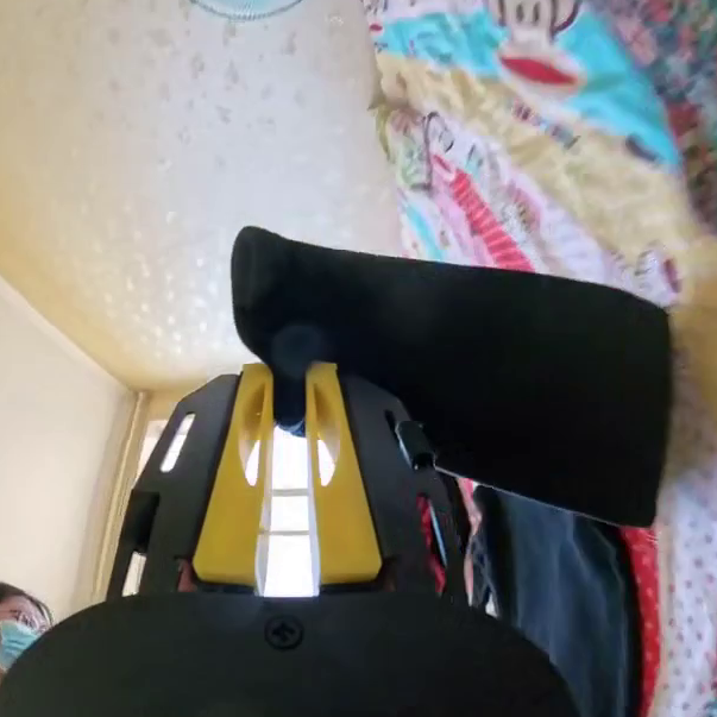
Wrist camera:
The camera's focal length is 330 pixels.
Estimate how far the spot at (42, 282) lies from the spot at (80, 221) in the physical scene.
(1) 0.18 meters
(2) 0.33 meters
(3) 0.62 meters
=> 3
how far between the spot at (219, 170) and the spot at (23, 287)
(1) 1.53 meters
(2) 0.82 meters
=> 1
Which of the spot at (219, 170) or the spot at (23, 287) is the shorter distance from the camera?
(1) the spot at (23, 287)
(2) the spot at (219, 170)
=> 2
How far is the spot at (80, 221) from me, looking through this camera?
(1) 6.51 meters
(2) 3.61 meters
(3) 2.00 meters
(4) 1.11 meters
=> 4
